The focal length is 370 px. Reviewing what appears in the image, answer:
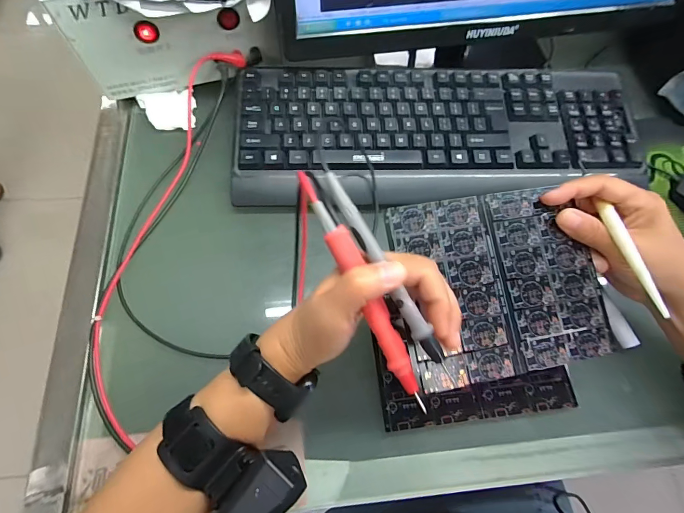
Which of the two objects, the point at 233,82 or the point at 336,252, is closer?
the point at 336,252

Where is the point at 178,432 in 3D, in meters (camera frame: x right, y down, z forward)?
(-0.104, 0.112, 0.235)

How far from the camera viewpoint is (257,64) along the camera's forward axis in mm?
418

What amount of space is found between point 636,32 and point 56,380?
2.391ft

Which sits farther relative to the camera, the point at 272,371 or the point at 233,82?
the point at 233,82

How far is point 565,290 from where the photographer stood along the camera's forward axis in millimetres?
299

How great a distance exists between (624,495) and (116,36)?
31.93 inches

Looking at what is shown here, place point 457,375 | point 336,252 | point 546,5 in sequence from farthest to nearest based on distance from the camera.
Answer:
point 546,5 → point 457,375 → point 336,252

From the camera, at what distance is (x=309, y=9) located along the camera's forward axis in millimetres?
348

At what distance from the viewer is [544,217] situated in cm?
30.5

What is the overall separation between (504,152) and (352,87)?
0.176 metres

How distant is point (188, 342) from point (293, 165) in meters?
0.234

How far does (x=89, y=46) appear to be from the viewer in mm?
356

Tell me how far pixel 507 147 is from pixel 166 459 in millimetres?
408

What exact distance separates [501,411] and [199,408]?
0.241 metres

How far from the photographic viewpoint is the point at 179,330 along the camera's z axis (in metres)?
0.419

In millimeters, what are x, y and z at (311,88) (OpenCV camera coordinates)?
(-33, -181, 398)

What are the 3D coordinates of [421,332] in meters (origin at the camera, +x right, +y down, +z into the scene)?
(0.047, 0.045, 0.217)

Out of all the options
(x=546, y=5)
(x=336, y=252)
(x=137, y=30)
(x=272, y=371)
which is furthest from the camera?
(x=546, y=5)

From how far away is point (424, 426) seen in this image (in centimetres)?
30.7

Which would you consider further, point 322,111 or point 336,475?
point 322,111

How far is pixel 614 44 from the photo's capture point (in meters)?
0.476

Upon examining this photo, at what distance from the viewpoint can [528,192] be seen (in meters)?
0.308
